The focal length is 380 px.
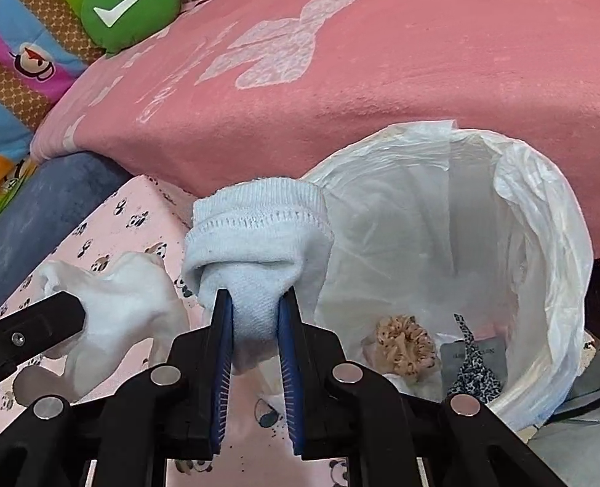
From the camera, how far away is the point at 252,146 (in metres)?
0.450

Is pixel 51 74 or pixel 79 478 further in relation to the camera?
pixel 51 74

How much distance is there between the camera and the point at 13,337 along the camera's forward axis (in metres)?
0.095

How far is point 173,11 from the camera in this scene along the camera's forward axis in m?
1.039

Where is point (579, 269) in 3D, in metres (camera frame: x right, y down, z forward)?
(0.160, 0.018, 0.174)

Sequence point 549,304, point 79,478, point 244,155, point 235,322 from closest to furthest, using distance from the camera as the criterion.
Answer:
point 79,478 < point 235,322 < point 549,304 < point 244,155

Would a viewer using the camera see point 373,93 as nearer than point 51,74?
Yes

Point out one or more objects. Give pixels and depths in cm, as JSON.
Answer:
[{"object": "pale-blue ribbed sock", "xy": [255, 241], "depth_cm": 12.0}, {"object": "white plastic-lined bin", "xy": [556, 229], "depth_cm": 19.8}]

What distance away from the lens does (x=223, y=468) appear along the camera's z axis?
0.215 m

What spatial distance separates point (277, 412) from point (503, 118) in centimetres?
27.4

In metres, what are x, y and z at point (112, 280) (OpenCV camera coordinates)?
(-0.081, 0.017, 0.151)

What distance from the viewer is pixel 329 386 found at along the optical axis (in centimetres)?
8.0

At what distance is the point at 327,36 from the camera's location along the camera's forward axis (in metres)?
0.426

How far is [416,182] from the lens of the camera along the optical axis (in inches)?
13.14

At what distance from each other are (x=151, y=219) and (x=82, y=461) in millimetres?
404

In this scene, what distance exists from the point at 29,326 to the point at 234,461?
0.167 m

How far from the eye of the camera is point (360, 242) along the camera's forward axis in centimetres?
38.9

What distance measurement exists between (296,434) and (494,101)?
28.9 cm
